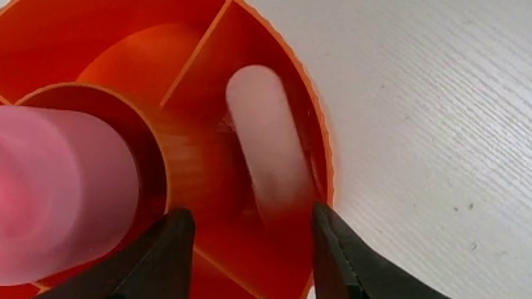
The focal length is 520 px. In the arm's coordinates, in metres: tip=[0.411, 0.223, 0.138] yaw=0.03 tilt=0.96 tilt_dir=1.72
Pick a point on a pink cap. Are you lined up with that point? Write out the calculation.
Pink cap: at (33, 186)
Spot straight below the gripper: (270, 212)
Gap right in the picture: about -0.038 m
Gap up in the picture: about 0.009 m
Picture right, in the arm's axes = (cos(yaw), sin(yaw)) = (cos(0.03), sin(0.03)) = (1.000, 0.030)
Picture up, in the arm's axes = (-sin(yaw), cos(yaw)) = (-0.030, 1.000)
Move = gap right * picture right + gap up * picture up = -0.038 * (1.000, 0.030) + 0.009 * (-0.030, 1.000) = (-0.038, 0.008) m
Goal = tip + move = (0.411, 0.223) + (-0.038, 0.008) = (0.373, 0.231) m
Length of the move = sqrt((-0.038)^2 + 0.008^2) = 0.039 m
Lined up (within 0.02 m)? 0.039 >= 0.02, so no
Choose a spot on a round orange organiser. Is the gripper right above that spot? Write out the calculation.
Round orange organiser: at (138, 45)
Spot straight below the gripper: (270, 212)
Gap right in the picture: about -0.069 m
Gap up in the picture: about 0.075 m
Picture right, in the arm's axes = (cos(yaw), sin(yaw)) = (cos(0.03), sin(0.03)) = (1.000, 0.030)
Picture up, in the arm's axes = (-sin(yaw), cos(yaw)) = (-0.030, 1.000)
Move = gap right * picture right + gap up * picture up = -0.069 * (1.000, 0.030) + 0.075 * (-0.030, 1.000) = (-0.071, 0.073) m
Goal = tip + move = (0.411, 0.223) + (-0.071, 0.073) = (0.340, 0.296) m
Length of the move = sqrt((-0.071)^2 + 0.073^2) = 0.102 m
Lined up (within 0.02 m)? 0.102 >= 0.02, so no
